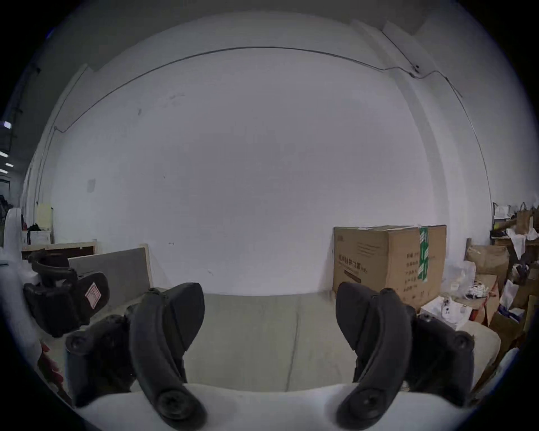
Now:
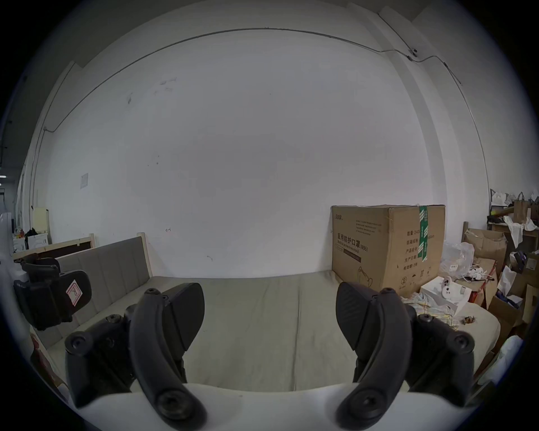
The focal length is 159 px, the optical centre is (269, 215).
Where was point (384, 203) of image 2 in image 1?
[386, 223]
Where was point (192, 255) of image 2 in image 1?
[194, 269]
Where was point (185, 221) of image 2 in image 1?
[189, 236]
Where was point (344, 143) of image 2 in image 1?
[347, 165]
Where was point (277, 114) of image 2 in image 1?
[283, 135]
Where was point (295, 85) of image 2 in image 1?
[301, 106]
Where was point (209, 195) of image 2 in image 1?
[213, 212]
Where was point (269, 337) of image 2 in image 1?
[266, 354]
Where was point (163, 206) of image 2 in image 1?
[168, 220]
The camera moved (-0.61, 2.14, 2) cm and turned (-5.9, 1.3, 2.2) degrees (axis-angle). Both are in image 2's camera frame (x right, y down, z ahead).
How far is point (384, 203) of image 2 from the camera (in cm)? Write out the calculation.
Match in image 1: (386, 223)
Lens distortion: too large to triangulate
Depth by eye: about 116.3 cm
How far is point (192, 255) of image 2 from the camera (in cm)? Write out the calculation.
Match in image 1: (194, 269)
Lens distortion: too large to triangulate
Depth by eye: about 114.1 cm
